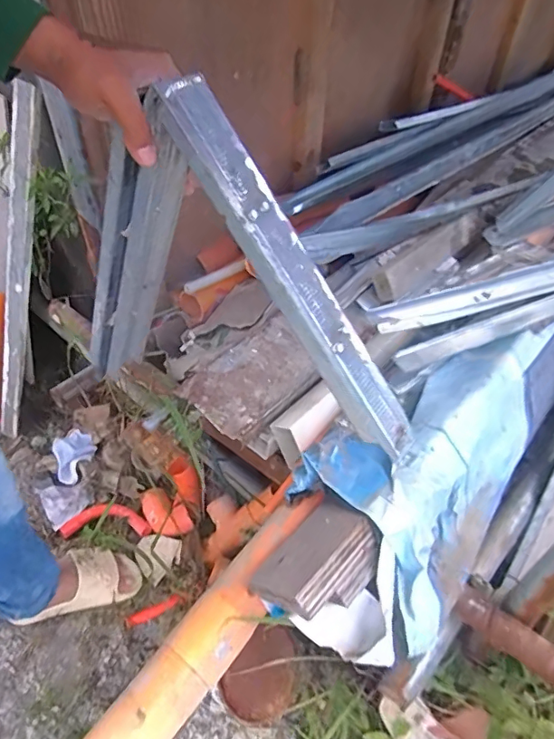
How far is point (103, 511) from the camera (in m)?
1.14
